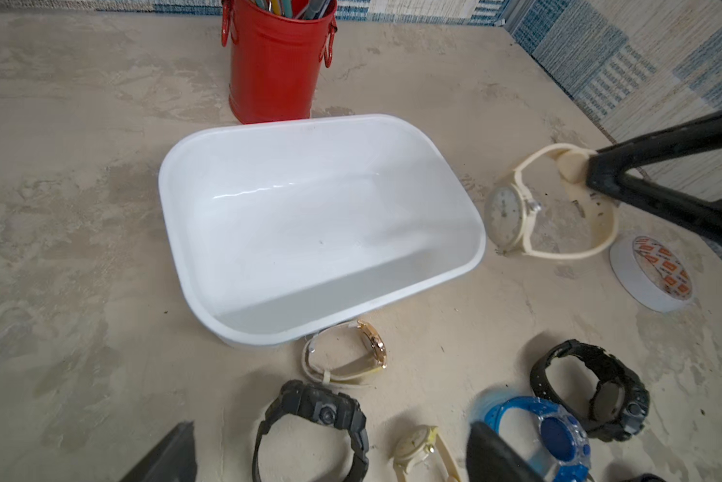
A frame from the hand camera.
If the chunky black watch at (305, 400) were shoved straight toward the blue watch at (562, 434), which way would it slide in the camera's view, right or left?

right

If a pointer moved straight across the picture from right to left, would it pass the chunky black watch at (305, 400) before the blue watch at (562, 434)?

no

